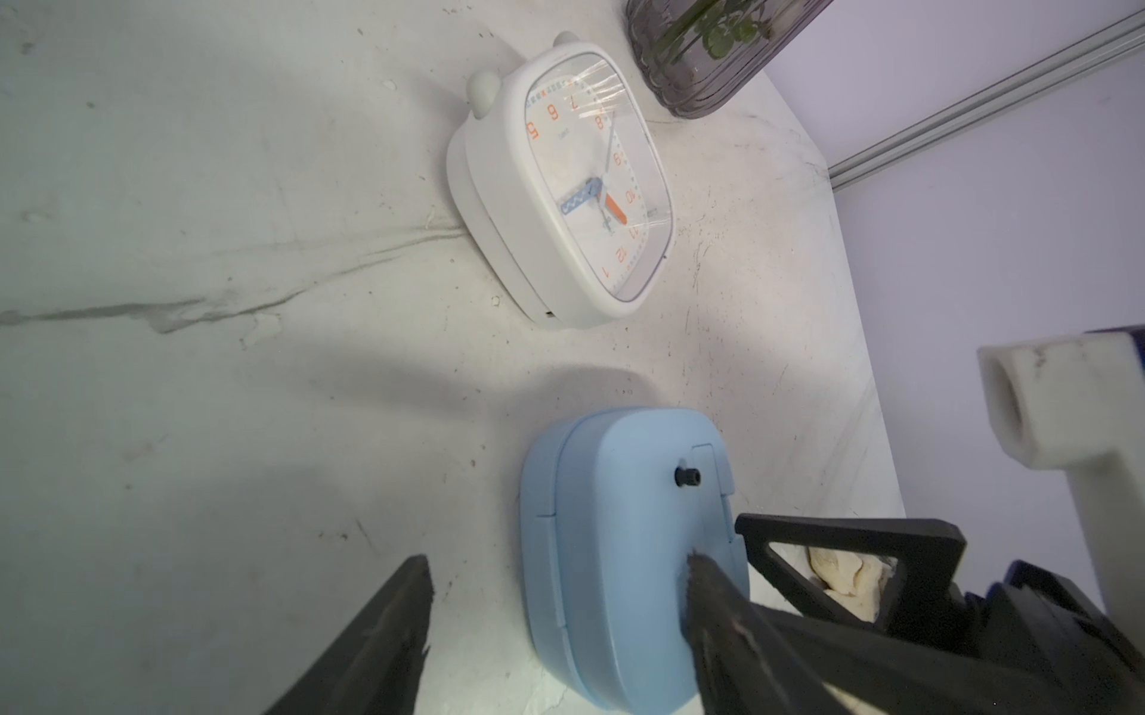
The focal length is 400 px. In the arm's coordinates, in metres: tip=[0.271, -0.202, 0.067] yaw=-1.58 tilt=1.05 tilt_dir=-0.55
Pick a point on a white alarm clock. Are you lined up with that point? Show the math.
White alarm clock: pixel (538, 185)
Going straight down, the gripper lands at: (462, 563)
Offset right in the image ≈ -0.011 m (measured parallel to the ground, though from here the point appears right of the landing spot)
Offset up in the image ≈ 0.103 m
Image right, in the arm's axes = (cos(yaw), sin(yaw)) = (cos(-1.58), sin(-1.58)) = (-0.009, -1.000)
Image up, in the arm's axes = (-sin(yaw), cos(yaw)) = (1.000, -0.009)
Move = offset right · image right + offset up · image up = -0.011 · (-0.009, -1.000) + 0.103 · (1.000, -0.009) = (0.103, 0.010) m
New position = tip + move = (0.271, -0.202) + (0.103, 0.010) = (0.374, -0.192) m
Length of the move = √(0.103² + 0.010²) = 0.103 m
Lined up (within 0.02 m)? 0.103 ≥ 0.02, so no
